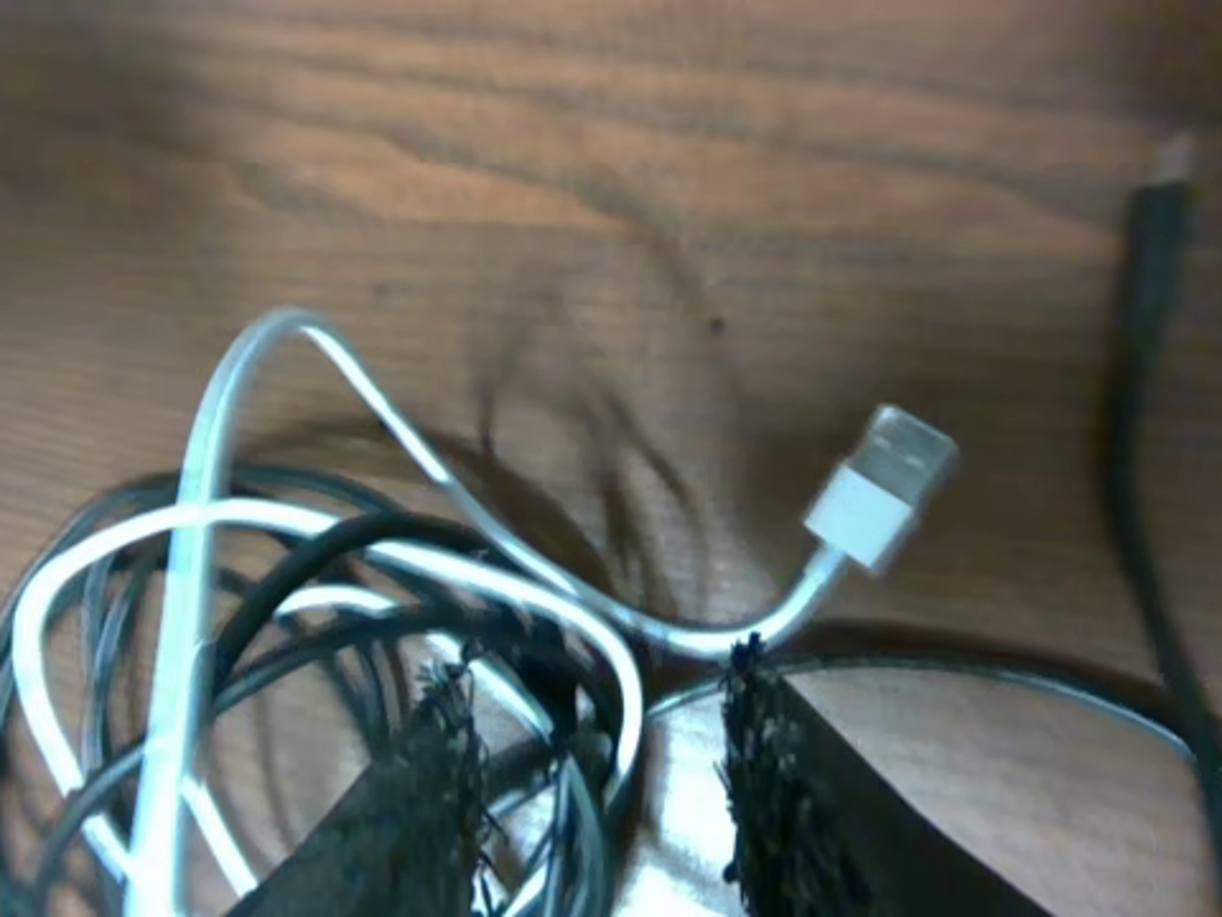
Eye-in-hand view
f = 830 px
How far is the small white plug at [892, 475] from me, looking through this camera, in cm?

14.9 cm

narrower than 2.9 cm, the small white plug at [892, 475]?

yes

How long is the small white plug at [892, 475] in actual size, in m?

0.028 m

